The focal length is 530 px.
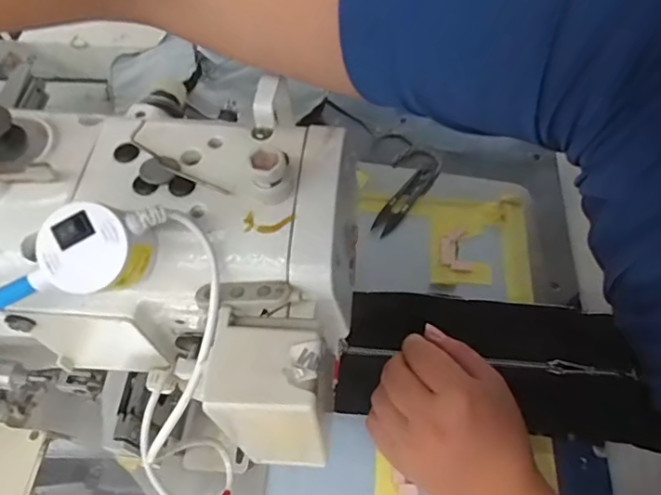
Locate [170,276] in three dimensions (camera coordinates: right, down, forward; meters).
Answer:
(-0.073, 0.013, 0.246)

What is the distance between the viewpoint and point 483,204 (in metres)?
0.56

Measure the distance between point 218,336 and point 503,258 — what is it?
1.197 feet

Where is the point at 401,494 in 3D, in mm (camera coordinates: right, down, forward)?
(55, 193, 413)

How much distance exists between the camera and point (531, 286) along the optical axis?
19.36 inches

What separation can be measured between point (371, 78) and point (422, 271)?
0.30 m

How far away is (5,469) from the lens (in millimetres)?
439

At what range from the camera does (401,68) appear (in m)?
0.22

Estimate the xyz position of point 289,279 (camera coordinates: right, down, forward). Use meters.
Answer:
(-0.018, 0.014, 0.236)

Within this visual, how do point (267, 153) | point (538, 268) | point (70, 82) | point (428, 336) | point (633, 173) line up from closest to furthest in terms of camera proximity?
point (633, 173) < point (267, 153) < point (428, 336) < point (538, 268) < point (70, 82)

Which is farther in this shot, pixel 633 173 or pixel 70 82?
pixel 70 82

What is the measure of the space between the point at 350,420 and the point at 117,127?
29.8 cm

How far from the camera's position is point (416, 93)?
9.13 inches

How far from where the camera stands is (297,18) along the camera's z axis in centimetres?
22.1

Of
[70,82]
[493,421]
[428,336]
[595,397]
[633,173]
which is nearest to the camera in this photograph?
[633,173]

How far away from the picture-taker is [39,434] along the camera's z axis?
45.0 cm

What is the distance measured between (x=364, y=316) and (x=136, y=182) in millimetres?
276

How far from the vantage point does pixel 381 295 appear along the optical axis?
0.49 m

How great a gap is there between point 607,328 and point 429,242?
0.583 ft

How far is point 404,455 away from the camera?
1.172 feet

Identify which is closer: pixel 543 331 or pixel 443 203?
pixel 543 331

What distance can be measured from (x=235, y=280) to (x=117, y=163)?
83mm

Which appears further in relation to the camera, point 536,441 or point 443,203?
point 443,203
